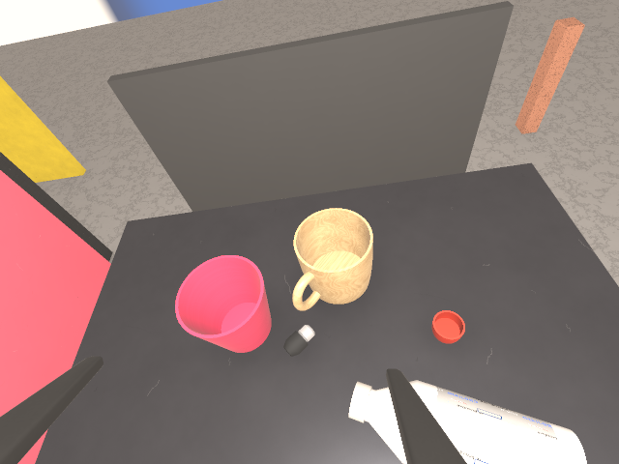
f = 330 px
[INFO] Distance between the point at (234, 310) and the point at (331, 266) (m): 0.13 m
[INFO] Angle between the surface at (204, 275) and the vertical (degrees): 9°
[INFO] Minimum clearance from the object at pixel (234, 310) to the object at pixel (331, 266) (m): 0.03 m
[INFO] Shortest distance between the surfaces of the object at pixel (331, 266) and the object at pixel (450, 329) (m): 0.08 m
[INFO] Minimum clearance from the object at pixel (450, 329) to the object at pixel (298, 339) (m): 0.12 m
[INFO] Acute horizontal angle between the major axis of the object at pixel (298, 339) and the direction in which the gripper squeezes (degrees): 46°
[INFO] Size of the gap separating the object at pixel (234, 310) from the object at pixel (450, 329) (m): 0.17 m
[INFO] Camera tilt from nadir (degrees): 39°
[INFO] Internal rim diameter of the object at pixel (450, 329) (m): 0.03 m
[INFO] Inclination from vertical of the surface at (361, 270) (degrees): 1°
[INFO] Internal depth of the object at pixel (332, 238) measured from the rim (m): 0.08 m
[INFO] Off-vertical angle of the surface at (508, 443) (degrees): 86°
